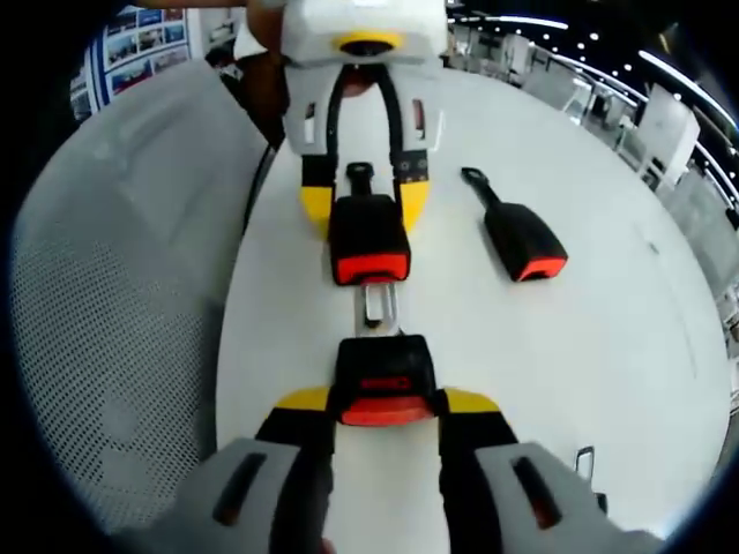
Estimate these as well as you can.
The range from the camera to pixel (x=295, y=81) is 10cm.
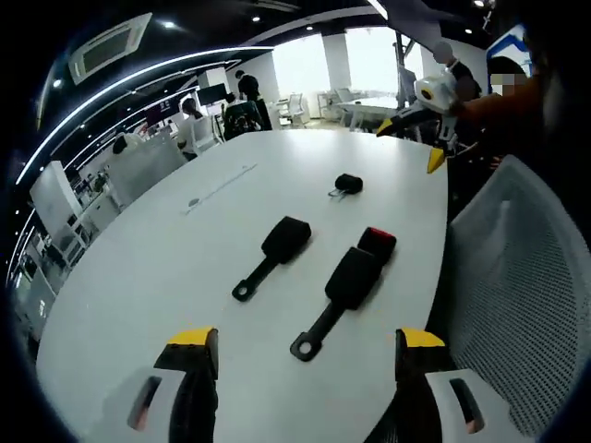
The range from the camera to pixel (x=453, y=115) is 23cm.
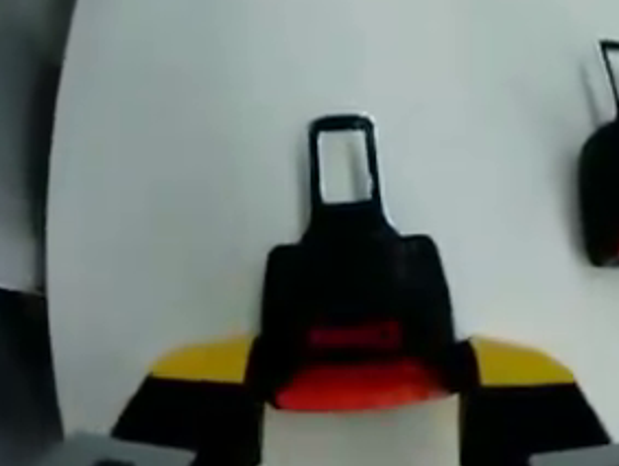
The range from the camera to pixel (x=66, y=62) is 17cm.
